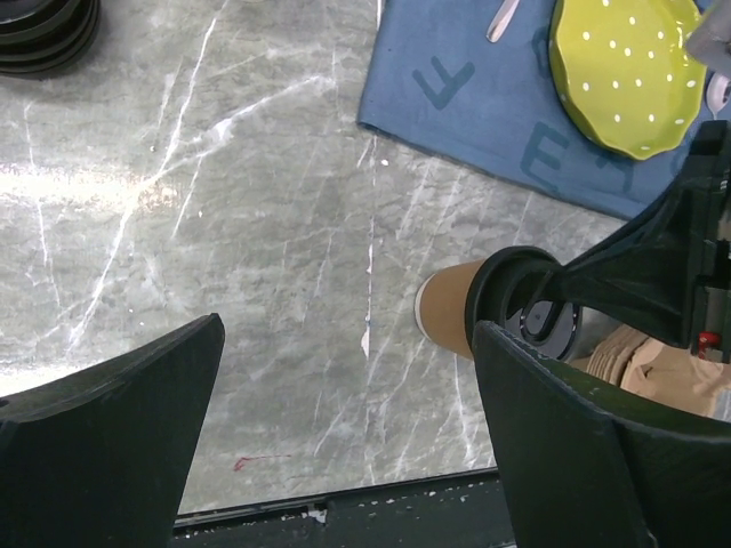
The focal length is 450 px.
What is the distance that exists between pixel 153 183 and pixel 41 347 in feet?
0.398

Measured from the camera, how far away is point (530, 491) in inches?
3.89

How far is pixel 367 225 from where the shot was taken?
345mm

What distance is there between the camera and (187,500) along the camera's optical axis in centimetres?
30.2

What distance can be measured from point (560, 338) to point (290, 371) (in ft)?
0.609

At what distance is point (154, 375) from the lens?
0.338ft

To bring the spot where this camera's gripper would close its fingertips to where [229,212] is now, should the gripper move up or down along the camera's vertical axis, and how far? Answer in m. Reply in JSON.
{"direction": "up", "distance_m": 0.062}

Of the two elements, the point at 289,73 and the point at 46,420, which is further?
the point at 289,73

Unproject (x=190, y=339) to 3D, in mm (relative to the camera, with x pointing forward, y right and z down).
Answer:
(123, -48, 17)

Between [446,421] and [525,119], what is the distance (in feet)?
0.892

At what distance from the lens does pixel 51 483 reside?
0.229 ft

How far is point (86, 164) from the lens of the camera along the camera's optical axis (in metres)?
0.275

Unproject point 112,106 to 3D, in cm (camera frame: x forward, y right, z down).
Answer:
(27.9, -15.9, -10.7)

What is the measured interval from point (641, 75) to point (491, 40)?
0.177 metres

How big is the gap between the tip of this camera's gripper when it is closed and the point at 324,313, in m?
0.186

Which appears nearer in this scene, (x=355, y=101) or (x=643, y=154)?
(x=355, y=101)

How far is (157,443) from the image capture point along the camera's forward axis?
104 millimetres

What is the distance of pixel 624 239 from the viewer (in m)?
0.236

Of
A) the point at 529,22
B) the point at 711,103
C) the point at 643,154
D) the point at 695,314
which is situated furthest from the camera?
the point at 711,103

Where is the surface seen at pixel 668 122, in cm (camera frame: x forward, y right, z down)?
(44.7, 30.9, -15.6)

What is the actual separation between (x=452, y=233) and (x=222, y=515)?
0.900 feet

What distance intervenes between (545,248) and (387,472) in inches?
9.49

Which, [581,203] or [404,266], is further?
[581,203]

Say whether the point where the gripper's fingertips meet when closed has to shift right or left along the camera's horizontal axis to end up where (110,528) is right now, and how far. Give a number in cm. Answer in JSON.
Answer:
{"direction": "left", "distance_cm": 4.4}

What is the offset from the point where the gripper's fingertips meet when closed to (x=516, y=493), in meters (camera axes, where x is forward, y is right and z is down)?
(-0.042, 0.043, 0.035)

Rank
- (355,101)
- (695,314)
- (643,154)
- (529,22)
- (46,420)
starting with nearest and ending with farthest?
(46,420) < (695,314) < (355,101) < (529,22) < (643,154)

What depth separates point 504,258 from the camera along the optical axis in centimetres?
27.9
